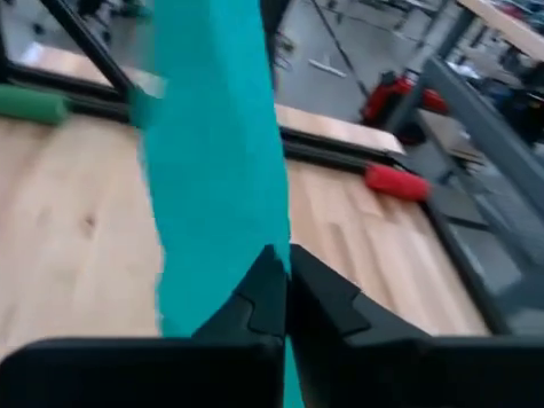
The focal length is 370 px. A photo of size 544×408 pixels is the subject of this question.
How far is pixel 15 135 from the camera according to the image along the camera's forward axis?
0.47 metres

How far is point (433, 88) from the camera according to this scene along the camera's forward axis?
184.6cm

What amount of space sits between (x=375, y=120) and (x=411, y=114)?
53.4 cm

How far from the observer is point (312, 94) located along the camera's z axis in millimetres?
2776

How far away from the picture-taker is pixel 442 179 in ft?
8.16

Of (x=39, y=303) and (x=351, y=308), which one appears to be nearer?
(x=351, y=308)

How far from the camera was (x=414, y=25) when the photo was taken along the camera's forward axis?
4.85 metres

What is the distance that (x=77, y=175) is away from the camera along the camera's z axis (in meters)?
0.46

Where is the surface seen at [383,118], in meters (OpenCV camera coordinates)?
(0.746, -0.578, 2.549)

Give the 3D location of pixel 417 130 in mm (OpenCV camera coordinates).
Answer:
(892, -457, 2337)

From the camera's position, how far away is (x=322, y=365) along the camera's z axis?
0.226 feet

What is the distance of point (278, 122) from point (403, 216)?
293 millimetres

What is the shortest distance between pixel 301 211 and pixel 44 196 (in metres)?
0.35

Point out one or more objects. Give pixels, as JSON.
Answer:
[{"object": "flat strip", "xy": [213, 158]}]

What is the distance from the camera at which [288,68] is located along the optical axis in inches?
117.05

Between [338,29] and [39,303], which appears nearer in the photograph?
[39,303]

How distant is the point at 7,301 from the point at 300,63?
3.10m

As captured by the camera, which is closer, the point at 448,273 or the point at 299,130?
the point at 448,273
